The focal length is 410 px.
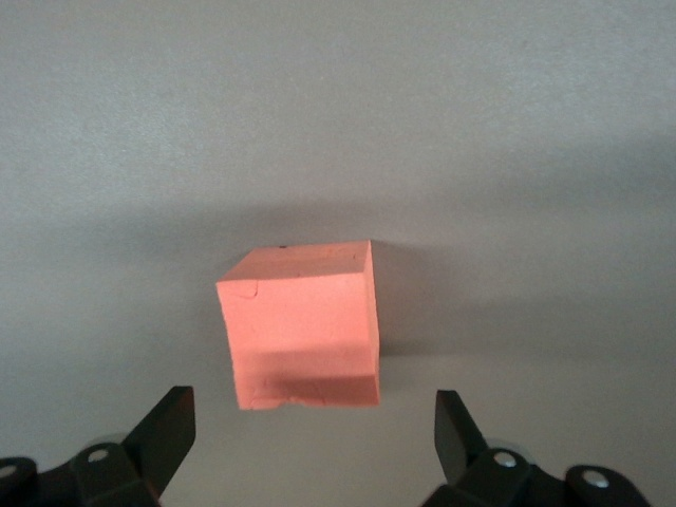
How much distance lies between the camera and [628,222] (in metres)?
0.192

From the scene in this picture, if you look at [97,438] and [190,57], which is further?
[97,438]

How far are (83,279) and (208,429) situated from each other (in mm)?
114

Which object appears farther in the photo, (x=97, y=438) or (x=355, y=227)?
(x=97, y=438)

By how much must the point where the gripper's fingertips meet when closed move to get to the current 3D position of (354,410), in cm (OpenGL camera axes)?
(1.8, -2.5, -6.9)

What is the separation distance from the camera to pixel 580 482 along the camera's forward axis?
0.316 ft

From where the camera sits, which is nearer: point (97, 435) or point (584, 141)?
point (584, 141)

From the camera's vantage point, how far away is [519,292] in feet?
0.676

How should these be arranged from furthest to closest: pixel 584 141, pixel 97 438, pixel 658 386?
pixel 97 438, pixel 658 386, pixel 584 141

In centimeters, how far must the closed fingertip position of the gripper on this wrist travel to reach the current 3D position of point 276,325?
3.8

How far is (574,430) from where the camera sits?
0.729 ft

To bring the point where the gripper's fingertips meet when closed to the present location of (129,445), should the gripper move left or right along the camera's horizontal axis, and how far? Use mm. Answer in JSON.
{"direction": "left", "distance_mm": 50}

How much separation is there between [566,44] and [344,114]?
0.331 ft

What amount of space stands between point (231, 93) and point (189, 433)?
0.151m

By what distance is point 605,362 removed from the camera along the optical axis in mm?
211

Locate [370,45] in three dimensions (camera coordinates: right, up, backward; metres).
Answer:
(0.013, 0.096, -0.185)

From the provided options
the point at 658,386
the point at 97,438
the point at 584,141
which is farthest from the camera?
the point at 97,438

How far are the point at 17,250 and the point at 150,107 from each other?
0.117 metres

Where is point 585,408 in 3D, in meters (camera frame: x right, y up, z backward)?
(0.132, -0.081, -0.218)

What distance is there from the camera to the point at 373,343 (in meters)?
0.182

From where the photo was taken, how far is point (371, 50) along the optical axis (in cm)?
18.5

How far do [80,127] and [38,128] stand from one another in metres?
0.024

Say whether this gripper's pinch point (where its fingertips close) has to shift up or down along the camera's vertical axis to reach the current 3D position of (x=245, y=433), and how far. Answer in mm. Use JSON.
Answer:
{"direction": "down", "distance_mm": 43}

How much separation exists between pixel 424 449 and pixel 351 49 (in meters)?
0.216

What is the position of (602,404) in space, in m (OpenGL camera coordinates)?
(0.140, -0.078, -0.217)

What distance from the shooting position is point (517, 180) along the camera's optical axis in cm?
19.3

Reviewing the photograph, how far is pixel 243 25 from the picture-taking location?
188mm
